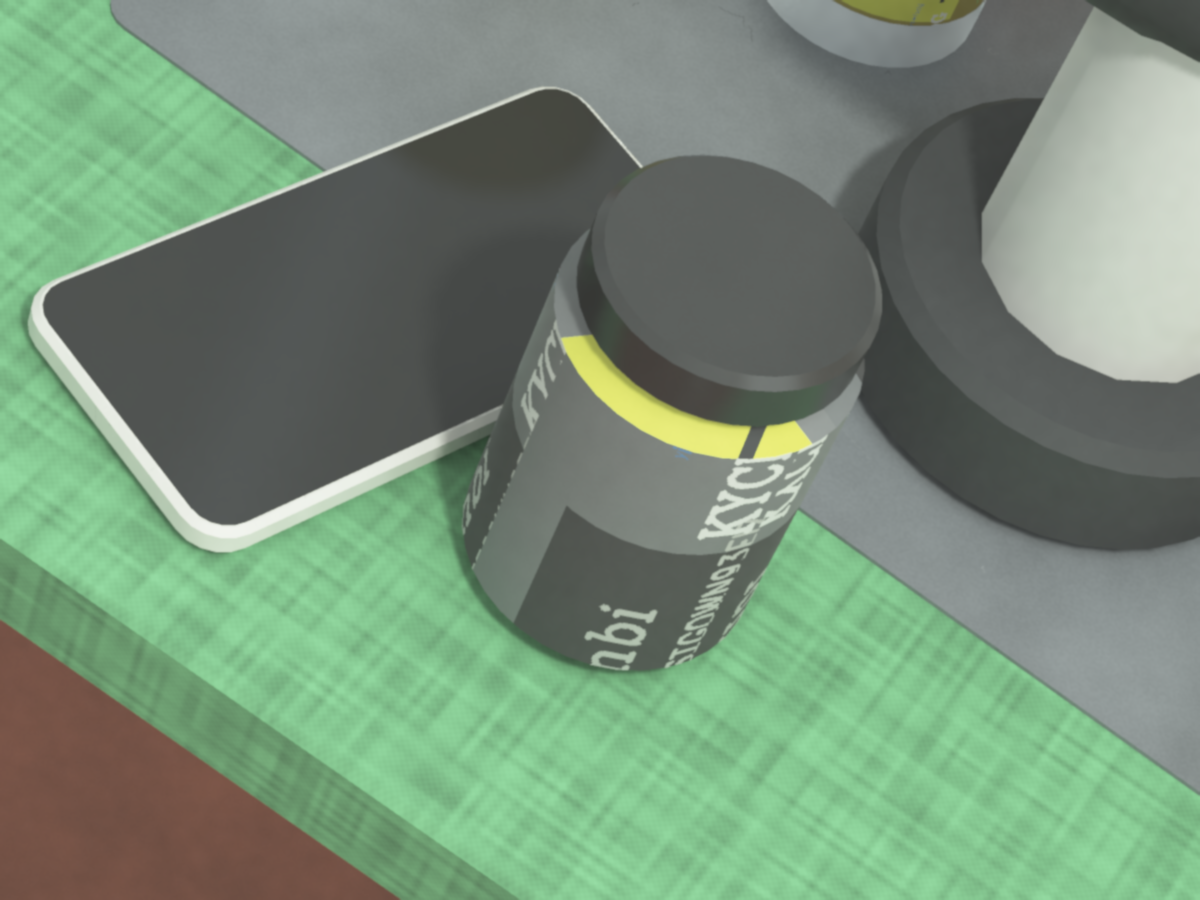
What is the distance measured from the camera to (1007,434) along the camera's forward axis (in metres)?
0.802

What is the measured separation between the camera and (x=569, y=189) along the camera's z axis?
0.839 meters

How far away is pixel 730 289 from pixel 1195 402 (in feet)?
0.495

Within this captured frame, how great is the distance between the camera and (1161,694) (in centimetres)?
80.8

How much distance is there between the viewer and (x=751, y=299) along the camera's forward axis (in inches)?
27.91

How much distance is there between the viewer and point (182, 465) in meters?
0.763

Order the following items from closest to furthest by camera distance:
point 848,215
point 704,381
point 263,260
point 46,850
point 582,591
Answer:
point 704,381 < point 582,591 < point 263,260 < point 848,215 < point 46,850

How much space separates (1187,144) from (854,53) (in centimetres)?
15.7

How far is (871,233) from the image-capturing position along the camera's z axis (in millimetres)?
830

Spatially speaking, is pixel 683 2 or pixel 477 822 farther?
pixel 683 2

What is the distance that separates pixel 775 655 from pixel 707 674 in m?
0.017

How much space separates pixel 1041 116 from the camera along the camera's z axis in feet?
2.630

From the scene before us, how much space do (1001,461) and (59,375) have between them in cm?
20.4

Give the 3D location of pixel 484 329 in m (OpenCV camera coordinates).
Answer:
(-0.025, -0.026, 0.807)

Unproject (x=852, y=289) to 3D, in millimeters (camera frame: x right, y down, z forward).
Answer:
(49, -31, 718)

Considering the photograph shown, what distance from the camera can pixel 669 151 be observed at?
86.7 cm

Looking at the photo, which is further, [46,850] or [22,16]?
[46,850]
